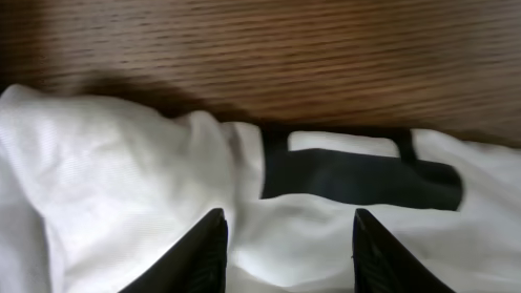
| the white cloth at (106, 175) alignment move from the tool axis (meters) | left: 0.058, up: 0.004 |
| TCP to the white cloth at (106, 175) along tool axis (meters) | 0.016 |
